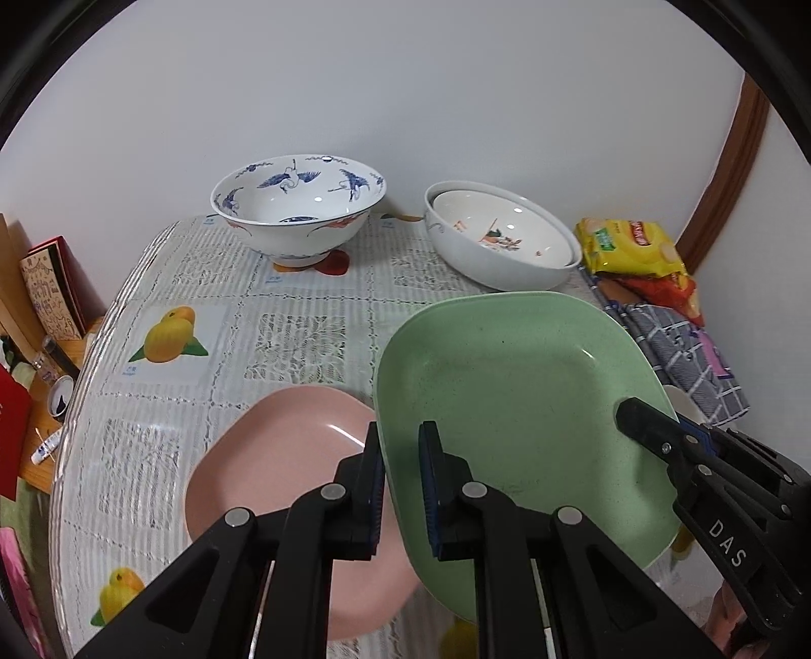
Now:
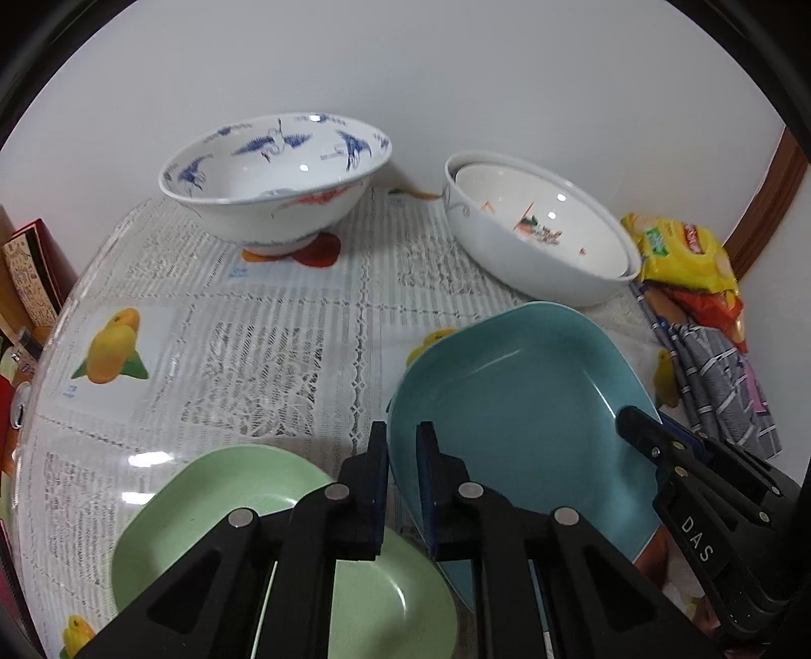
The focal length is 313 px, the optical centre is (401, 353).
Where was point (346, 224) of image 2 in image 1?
[351, 243]
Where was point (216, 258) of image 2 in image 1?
[252, 269]
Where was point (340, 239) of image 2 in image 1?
[348, 254]
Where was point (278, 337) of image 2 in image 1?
[311, 322]
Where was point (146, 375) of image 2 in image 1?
[205, 353]
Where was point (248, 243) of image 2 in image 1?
[283, 256]
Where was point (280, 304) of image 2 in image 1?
[309, 300]
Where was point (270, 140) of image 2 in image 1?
[287, 176]
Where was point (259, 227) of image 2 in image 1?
[296, 244]
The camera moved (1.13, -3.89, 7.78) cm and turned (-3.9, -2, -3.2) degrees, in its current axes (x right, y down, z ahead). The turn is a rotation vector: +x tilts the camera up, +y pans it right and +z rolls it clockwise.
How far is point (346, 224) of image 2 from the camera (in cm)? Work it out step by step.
Same point in image 1: (351, 243)
Lens distortion: too large to triangulate
Estimated depth ~ 26.4 cm
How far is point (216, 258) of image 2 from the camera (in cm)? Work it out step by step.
Same point in image 1: (252, 269)
Lens distortion: too large to triangulate
Estimated depth ~ 21.6 cm
